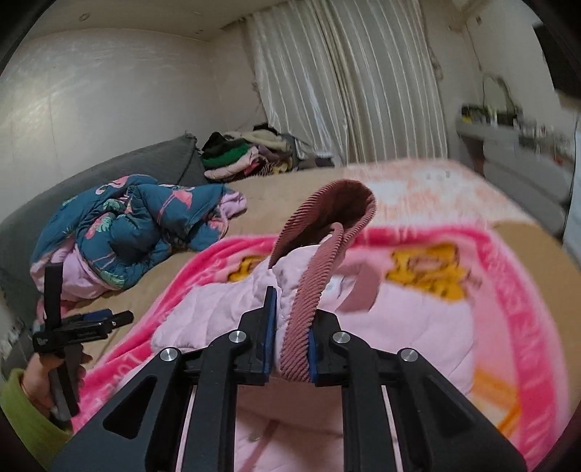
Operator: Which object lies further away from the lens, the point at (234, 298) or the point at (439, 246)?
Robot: the point at (439, 246)
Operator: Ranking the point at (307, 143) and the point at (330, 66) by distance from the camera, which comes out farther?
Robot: the point at (307, 143)
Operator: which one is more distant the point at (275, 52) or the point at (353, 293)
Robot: the point at (275, 52)
